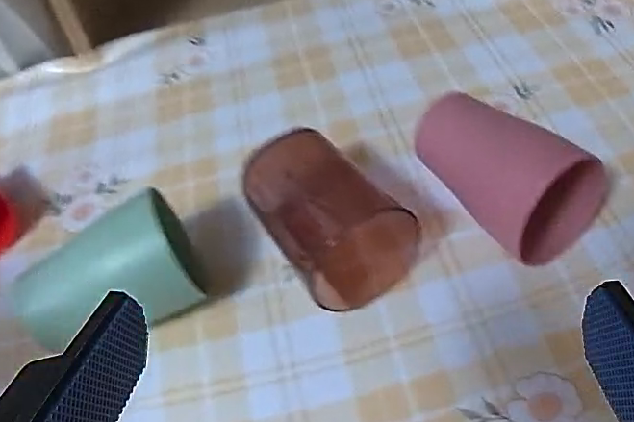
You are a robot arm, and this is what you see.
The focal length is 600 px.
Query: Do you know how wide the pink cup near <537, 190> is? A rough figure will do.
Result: 0.06 m
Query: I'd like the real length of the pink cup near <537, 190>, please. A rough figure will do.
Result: 0.12 m
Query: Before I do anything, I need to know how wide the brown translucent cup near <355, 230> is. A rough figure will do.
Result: 0.06 m
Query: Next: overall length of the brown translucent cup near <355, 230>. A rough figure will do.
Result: 0.11 m
